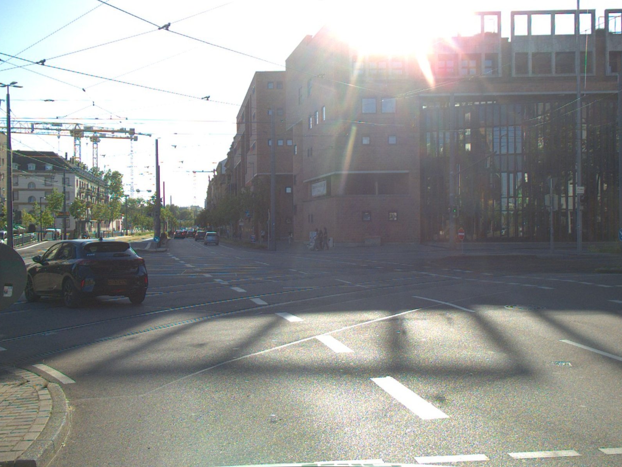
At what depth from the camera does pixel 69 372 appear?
7380mm

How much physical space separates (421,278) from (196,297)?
7.70 m

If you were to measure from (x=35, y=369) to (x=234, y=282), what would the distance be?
472 inches

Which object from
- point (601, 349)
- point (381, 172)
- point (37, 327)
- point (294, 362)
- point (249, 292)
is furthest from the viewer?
point (381, 172)

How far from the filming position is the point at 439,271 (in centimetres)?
2272

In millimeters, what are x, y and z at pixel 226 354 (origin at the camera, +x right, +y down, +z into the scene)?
(-1066, 1458, 7947)

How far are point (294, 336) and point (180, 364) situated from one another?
2.33 m

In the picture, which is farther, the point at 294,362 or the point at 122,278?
the point at 122,278

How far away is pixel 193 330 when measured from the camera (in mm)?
10439

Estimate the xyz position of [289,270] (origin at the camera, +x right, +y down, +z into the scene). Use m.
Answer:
(-0.83, 1.38, 24.71)

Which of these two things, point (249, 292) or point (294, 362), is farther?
point (249, 292)

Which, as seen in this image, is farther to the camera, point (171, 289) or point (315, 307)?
point (171, 289)

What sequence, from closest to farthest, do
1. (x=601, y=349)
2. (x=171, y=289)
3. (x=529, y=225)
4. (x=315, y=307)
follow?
(x=601, y=349) < (x=315, y=307) < (x=171, y=289) < (x=529, y=225)

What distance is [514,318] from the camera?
35.6 ft

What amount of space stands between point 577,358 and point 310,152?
194 feet

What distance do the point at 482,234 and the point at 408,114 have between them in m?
12.2

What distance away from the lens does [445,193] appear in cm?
5630

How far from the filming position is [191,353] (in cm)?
809

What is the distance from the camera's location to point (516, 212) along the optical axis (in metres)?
53.9

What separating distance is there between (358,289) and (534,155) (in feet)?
137

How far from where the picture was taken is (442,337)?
9.03m

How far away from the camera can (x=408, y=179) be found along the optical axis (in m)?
57.5

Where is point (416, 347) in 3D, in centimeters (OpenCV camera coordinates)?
(140, 144, 828)
